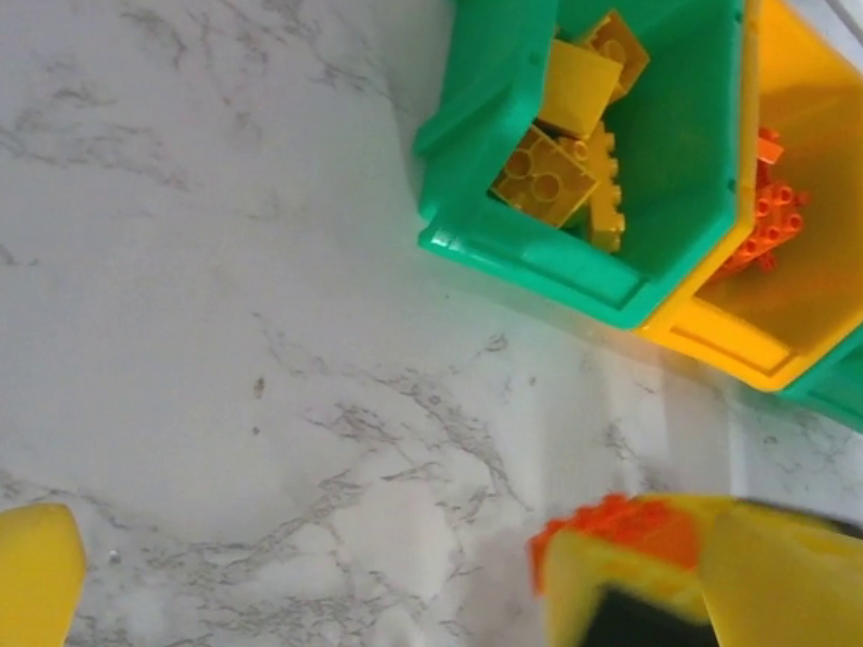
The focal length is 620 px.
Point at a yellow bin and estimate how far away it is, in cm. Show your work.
Pixel: (819, 90)
Edges: (738, 377), (840, 55)
Size in the image = sqrt((840 - 738)**2 + (377 - 55)**2) = 338 px
Real size ~ 18.2 cm
Distance from the camera = focal length * real size / size in the image = 620 * 18.2 / 338 = 33.4 cm
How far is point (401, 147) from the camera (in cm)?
27.7
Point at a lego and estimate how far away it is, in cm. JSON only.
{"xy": [581, 81], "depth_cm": 26.0}
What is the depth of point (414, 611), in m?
0.250
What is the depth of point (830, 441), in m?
0.425
